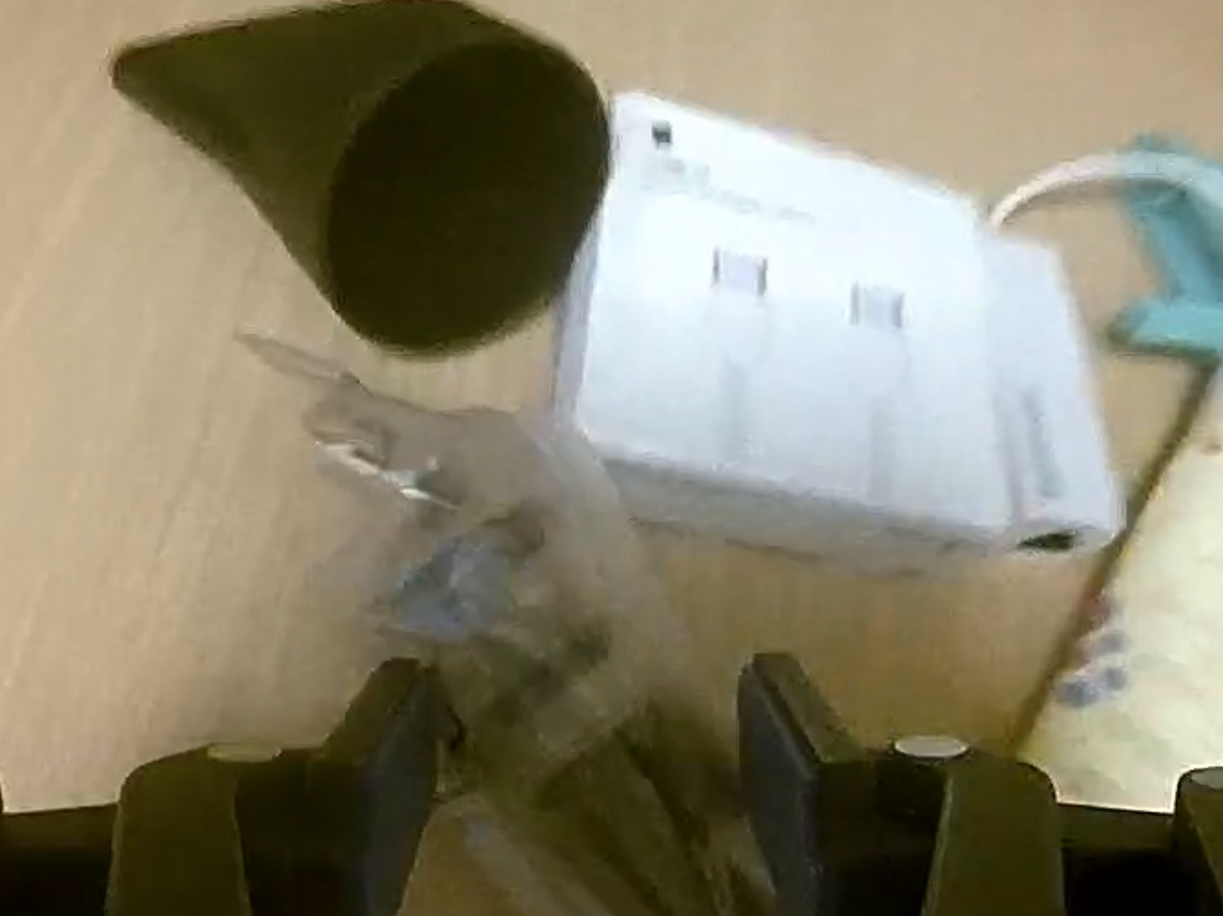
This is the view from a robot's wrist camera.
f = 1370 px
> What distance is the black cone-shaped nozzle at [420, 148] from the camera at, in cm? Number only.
20.0
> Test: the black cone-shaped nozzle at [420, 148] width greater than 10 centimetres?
No.
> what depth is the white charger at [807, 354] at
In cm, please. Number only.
21.1
